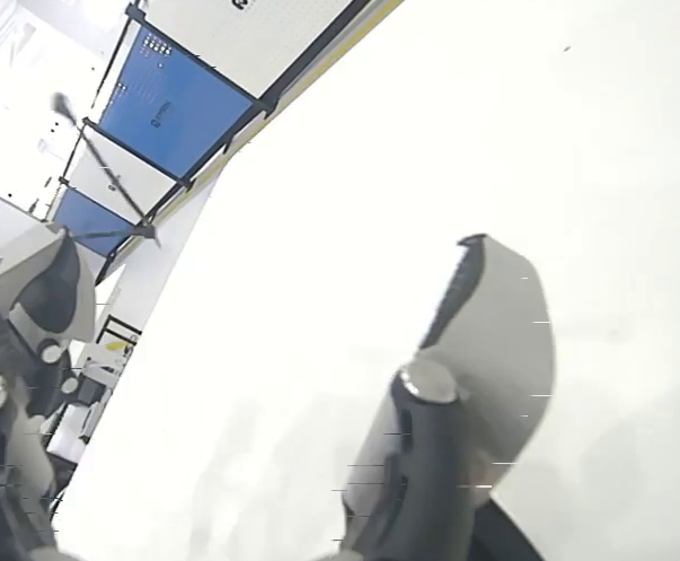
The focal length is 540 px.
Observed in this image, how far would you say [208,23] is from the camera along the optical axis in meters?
2.581

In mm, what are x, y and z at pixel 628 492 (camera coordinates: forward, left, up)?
(161, -73, -56)

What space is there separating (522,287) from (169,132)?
3524mm

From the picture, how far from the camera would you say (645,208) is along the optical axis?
0.205 metres

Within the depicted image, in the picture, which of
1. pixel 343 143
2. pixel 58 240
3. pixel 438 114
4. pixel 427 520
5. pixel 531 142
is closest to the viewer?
pixel 427 520

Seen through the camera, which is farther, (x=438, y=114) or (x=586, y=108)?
(x=438, y=114)

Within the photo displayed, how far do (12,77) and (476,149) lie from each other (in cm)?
638.5

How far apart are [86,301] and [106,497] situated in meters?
0.355

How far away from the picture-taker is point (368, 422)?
9.76 inches

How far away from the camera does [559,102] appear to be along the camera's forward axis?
26.5cm

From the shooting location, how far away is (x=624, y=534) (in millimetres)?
156

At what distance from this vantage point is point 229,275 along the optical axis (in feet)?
1.619

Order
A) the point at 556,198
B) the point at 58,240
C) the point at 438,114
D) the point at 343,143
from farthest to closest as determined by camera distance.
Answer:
the point at 343,143 → the point at 438,114 → the point at 556,198 → the point at 58,240

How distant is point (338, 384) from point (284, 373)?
2.29 inches

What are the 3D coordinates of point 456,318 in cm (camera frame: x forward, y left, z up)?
(9.7, -1.9, -0.7)

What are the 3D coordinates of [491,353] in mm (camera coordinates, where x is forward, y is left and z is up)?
(95, -24, -12)

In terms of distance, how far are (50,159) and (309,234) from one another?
568.9 cm

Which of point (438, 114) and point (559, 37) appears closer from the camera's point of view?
point (559, 37)

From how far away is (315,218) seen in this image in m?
0.405

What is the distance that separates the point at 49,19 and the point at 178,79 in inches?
140.90

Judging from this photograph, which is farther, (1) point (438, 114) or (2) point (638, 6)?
(1) point (438, 114)

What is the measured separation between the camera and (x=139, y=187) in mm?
3805

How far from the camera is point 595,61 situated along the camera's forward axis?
0.261 metres
